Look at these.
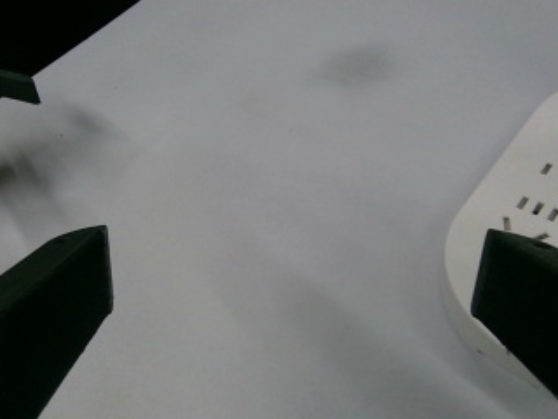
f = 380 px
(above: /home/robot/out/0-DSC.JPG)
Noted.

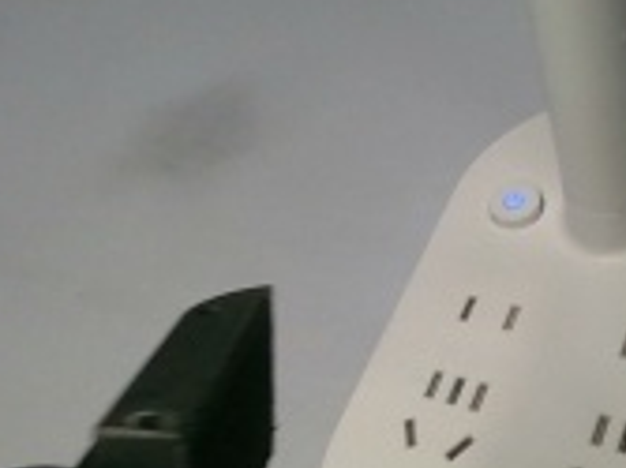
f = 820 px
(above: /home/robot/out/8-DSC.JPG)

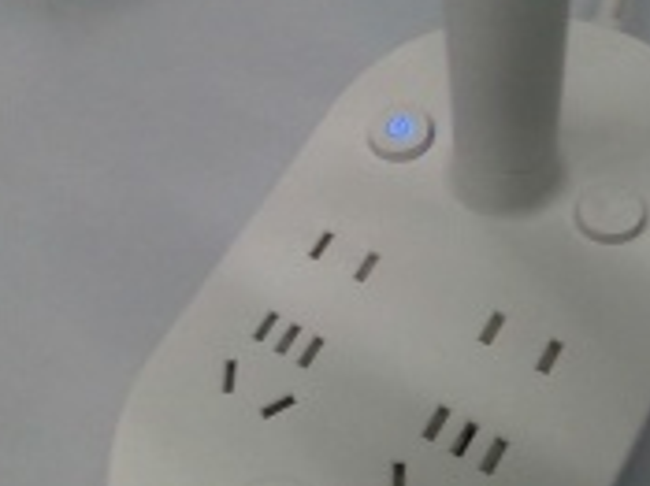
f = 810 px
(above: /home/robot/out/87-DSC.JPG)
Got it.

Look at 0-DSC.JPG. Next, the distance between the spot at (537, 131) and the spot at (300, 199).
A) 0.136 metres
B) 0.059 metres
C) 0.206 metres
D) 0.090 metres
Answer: A) 0.136 metres
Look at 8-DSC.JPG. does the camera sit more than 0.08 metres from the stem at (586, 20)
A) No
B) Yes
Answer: B) Yes
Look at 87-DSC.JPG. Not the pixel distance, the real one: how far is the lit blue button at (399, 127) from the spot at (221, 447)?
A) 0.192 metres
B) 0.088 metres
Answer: B) 0.088 metres
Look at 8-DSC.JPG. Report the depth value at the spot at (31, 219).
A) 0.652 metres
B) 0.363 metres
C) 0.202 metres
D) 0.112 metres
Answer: B) 0.363 metres
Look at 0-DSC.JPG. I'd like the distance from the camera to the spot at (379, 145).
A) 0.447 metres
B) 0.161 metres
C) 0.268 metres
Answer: C) 0.268 metres
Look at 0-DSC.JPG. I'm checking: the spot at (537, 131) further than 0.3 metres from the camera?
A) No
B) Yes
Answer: A) No
